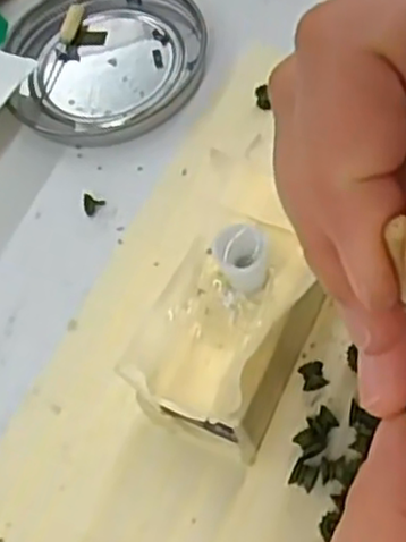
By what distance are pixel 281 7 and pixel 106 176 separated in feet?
0.33

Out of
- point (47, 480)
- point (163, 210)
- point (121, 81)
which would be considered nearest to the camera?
point (47, 480)

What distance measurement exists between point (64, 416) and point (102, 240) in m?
0.06

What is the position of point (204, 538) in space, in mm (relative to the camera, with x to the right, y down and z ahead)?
(1, 71, 230)

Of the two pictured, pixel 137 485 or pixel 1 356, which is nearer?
pixel 137 485

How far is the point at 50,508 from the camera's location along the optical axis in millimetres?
241

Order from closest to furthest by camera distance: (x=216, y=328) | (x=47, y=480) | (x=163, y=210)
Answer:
(x=216, y=328)
(x=47, y=480)
(x=163, y=210)

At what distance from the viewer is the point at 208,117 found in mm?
291

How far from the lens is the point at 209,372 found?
215 millimetres

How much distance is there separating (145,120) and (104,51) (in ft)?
0.13

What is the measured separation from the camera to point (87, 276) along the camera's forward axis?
0.892 ft

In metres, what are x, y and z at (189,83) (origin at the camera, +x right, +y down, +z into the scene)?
(-0.005, -0.071, 0.299)

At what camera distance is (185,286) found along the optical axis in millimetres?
225

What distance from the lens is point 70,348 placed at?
262 mm

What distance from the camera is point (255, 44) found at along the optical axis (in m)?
0.30

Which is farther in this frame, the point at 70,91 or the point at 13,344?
the point at 70,91

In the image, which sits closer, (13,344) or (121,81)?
(13,344)

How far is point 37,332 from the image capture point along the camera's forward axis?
26.7 cm

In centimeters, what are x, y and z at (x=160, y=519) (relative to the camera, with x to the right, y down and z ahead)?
(-1.1, 6.7, 23.4)

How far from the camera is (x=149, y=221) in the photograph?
0.28 meters

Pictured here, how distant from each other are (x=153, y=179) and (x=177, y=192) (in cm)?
1.1

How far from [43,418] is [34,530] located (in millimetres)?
30

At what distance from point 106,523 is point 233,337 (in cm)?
6.4
